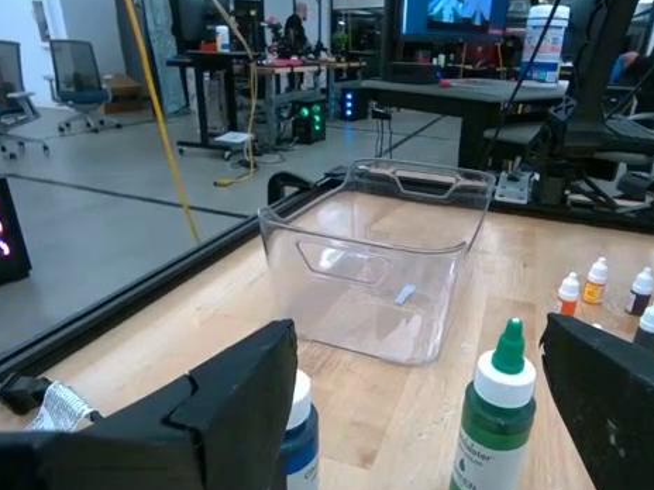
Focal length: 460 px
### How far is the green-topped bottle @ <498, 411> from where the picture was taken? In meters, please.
0.20 m

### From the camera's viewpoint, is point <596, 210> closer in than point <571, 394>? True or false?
False

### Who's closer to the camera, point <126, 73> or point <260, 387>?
Point <260, 387>

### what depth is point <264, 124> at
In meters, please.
3.70 m

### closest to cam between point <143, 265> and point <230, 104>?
Point <143, 265>

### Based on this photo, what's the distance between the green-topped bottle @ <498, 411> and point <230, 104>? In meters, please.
3.70 m

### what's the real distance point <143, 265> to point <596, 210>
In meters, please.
2.05 m

